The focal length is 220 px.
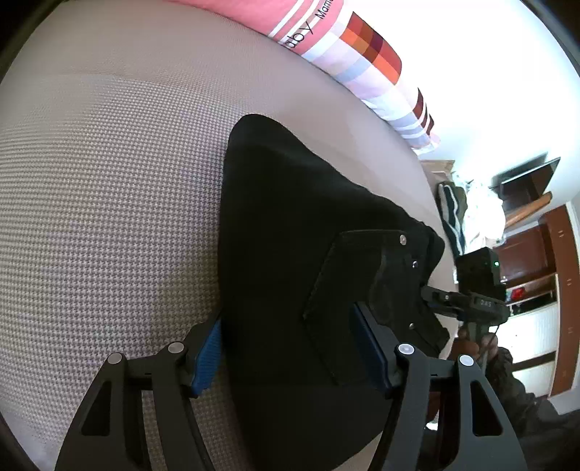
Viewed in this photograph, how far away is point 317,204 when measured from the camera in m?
0.138

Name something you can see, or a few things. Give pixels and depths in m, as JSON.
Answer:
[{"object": "beige woven bed cover", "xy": [109, 181], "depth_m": 0.090}, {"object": "black pants", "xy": [290, 254], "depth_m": 0.128}]

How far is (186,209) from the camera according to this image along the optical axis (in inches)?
4.71

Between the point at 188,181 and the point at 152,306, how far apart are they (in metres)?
0.077

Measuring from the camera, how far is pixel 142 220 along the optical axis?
0.101 m

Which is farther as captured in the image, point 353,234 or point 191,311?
point 353,234

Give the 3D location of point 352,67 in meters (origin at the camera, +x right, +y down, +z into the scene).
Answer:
(0.117, -0.336, 0.310)

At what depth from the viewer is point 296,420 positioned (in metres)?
0.099

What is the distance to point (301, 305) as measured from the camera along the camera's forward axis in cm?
12.5

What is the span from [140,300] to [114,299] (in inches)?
0.57

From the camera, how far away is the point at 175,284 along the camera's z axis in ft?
0.346

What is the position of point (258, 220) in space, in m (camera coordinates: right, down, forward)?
(-0.018, -0.014, 0.123)

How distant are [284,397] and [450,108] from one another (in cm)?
84.9

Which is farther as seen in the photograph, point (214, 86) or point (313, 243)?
point (214, 86)

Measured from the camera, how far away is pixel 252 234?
0.121m

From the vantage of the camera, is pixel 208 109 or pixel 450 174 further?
pixel 450 174

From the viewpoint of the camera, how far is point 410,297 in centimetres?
19.6

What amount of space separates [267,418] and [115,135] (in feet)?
0.629
